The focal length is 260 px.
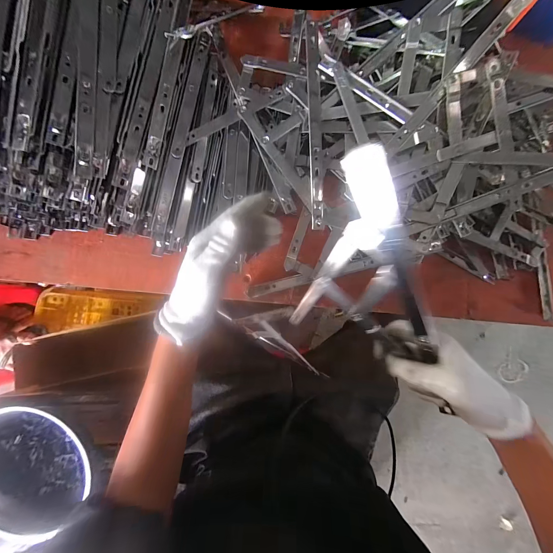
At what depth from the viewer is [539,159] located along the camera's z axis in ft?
1.064

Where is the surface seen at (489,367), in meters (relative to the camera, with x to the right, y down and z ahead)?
(0.905, 0.387, 1.101)

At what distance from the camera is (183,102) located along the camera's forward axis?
0.376 meters

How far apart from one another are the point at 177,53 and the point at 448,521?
1691 millimetres

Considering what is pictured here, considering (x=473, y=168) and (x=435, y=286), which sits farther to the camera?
(x=435, y=286)

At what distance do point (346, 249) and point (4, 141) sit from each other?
16.37 inches

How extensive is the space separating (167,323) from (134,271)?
196 millimetres

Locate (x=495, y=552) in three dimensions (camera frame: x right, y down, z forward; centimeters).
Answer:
(80.0, 100.9, 94.3)

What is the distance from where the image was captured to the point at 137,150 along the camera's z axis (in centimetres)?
36.1

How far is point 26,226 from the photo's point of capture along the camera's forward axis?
39.9cm

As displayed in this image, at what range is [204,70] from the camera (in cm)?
38.8

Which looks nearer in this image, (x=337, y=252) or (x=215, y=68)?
(x=337, y=252)

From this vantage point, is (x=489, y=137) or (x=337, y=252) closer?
(x=337, y=252)

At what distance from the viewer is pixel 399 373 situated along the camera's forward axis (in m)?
0.266

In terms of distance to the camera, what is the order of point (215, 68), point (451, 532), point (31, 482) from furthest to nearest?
point (451, 532), point (31, 482), point (215, 68)

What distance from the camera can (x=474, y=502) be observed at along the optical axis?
100.3cm

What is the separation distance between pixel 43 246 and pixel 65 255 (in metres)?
0.036

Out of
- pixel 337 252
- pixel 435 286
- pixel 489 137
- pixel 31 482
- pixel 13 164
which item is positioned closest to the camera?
pixel 337 252

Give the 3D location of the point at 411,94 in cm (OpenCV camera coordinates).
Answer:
(18.7, -25.2, 36.1)

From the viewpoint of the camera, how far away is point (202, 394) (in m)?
0.492

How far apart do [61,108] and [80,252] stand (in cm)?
19.5

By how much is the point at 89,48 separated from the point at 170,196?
19.6 centimetres

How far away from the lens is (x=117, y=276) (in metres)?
0.413
